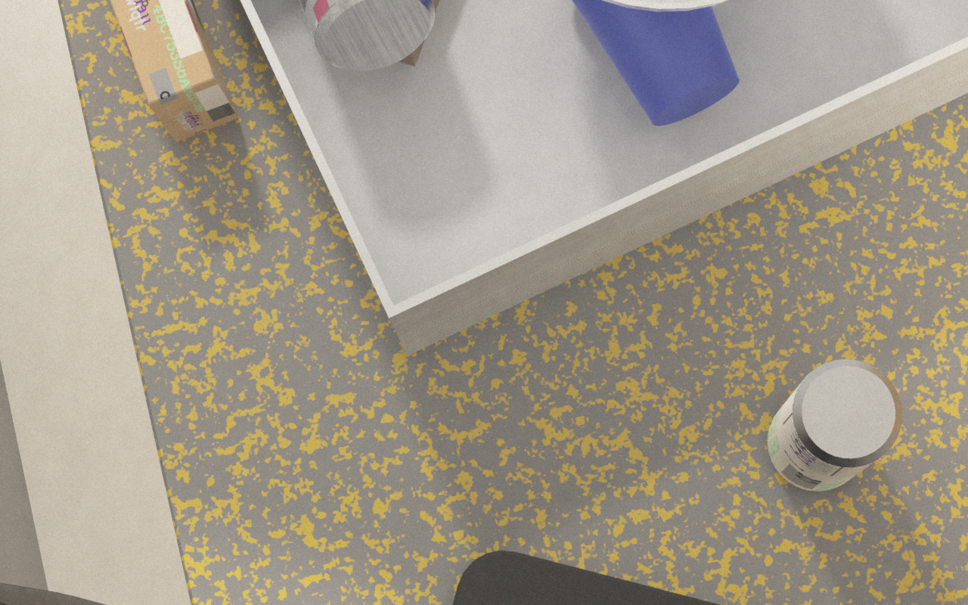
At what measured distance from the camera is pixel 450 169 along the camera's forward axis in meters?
1.143

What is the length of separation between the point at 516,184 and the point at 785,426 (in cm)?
22.2

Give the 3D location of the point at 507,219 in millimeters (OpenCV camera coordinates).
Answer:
(13, -46, 1136)

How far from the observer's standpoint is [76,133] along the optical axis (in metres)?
1.843

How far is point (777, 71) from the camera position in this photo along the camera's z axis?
3.758 feet

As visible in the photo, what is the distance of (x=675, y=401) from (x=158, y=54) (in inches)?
13.30

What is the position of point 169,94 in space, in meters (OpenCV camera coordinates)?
(-0.167, -0.110, 1.079)

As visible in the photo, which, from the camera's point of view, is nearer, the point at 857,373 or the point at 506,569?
the point at 857,373

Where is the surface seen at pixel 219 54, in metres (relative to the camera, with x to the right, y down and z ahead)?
(-0.152, -0.142, 1.164)

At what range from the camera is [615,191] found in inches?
44.75

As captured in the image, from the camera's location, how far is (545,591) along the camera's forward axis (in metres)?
1.091

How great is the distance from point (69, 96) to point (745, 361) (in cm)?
92.4

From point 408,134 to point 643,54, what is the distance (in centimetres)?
14.7

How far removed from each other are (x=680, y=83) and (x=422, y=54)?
16.1 centimetres

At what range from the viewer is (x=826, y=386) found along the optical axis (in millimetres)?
981

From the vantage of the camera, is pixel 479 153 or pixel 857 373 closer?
pixel 857 373

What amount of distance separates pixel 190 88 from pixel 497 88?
0.179 meters

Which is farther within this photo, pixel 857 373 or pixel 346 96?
pixel 346 96

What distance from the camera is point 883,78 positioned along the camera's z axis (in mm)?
1022

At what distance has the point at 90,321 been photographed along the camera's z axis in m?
1.810

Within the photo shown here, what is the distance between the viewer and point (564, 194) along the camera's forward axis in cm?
113.8
